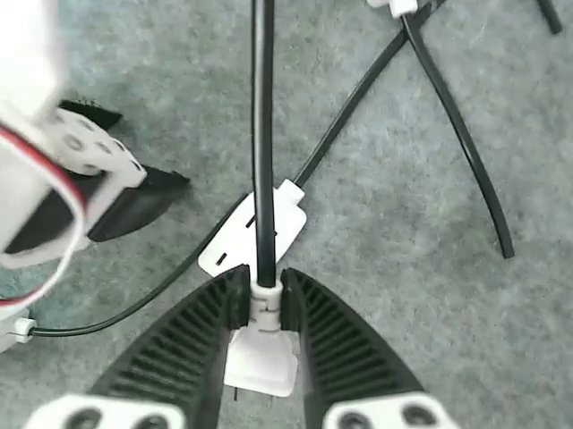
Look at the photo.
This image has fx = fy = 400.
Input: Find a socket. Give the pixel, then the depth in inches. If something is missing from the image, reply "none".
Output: column 231, row 242, 7.2 inches
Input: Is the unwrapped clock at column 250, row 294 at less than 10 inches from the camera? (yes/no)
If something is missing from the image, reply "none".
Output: none
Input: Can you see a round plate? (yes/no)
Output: No
